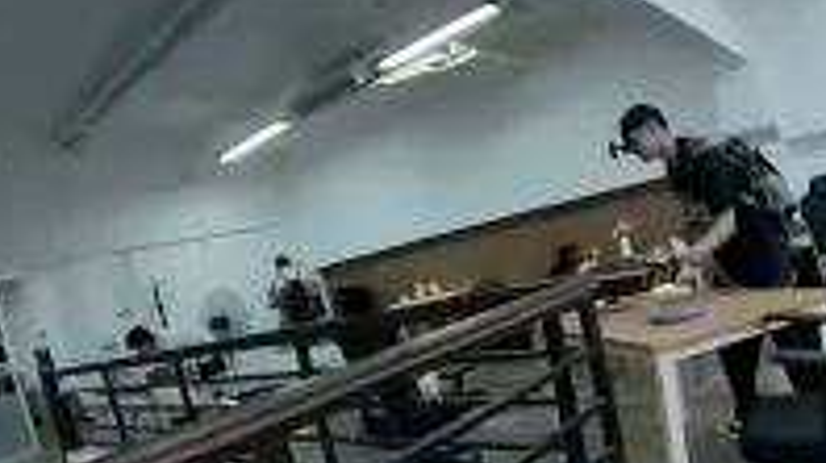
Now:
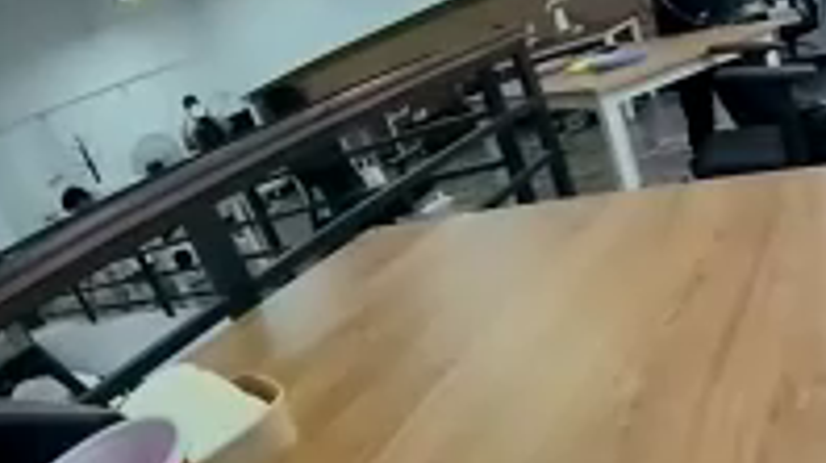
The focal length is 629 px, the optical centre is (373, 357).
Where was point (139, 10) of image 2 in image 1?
[234, 174]
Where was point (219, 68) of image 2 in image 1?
[300, 239]
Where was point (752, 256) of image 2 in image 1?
out of view
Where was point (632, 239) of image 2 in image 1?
out of view
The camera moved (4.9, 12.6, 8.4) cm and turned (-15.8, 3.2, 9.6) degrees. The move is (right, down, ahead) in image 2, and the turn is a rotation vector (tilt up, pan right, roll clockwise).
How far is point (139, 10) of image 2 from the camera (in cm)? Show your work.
Match in image 1: (234, 174)
Lens distortion: too large to triangulate
Estimated depth ≈ 611.7 cm
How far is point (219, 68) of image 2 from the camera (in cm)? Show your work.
Match in image 1: (300, 239)
Lens distortion: too large to triangulate
Estimated depth ≈ 632.5 cm
